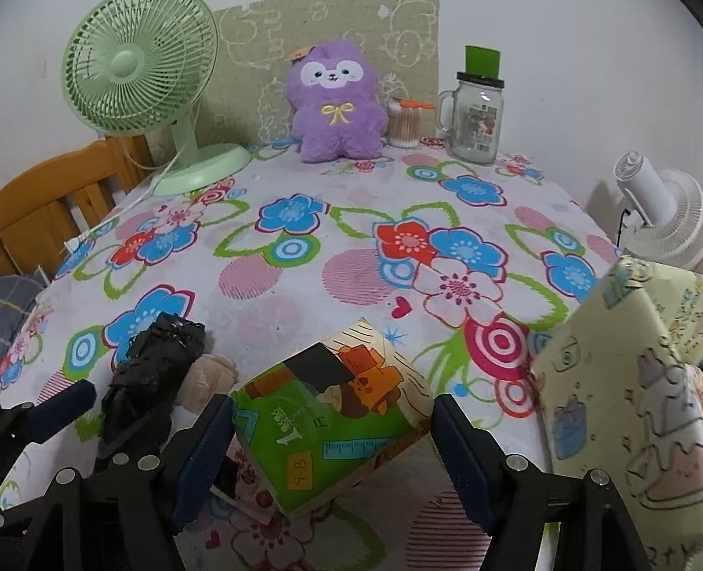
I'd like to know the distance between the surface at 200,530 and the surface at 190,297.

About 0.173 m.

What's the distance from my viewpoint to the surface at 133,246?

About 0.295 m.

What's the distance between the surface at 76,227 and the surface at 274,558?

About 0.867 m.

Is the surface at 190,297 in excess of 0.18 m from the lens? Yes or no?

Yes.

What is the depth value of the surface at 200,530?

About 0.104 m.

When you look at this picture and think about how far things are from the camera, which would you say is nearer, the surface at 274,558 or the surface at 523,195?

The surface at 274,558.

